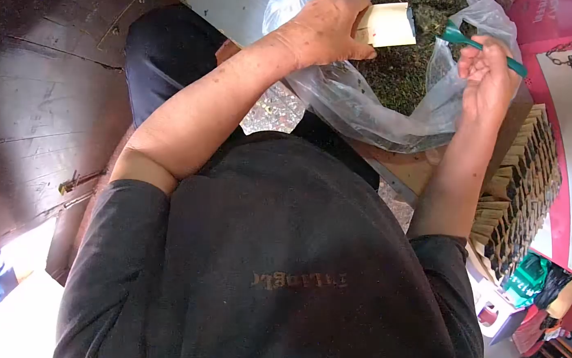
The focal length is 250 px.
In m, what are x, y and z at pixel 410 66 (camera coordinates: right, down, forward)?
(0.197, -0.175, 0.331)

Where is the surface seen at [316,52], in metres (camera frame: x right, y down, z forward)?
(0.029, -0.122, 0.218)

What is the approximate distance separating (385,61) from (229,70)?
23.7 centimetres

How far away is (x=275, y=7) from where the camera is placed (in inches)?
9.85

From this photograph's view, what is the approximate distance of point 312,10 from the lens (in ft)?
0.686

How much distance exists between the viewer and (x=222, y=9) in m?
0.310

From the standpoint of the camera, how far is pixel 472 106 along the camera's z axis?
0.724 ft

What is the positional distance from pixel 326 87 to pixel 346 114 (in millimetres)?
39

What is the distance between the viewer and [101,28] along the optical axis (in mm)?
359

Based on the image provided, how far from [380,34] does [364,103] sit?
8.6 centimetres

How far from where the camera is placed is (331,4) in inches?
8.10

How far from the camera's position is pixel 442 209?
27.6cm

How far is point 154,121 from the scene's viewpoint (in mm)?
223

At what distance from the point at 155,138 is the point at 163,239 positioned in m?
0.100

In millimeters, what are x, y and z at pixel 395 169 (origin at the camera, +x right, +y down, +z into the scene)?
(181, -14, 387)

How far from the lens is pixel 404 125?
290 millimetres

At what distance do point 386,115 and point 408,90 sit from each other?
0.081m

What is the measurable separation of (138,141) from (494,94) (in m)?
0.378
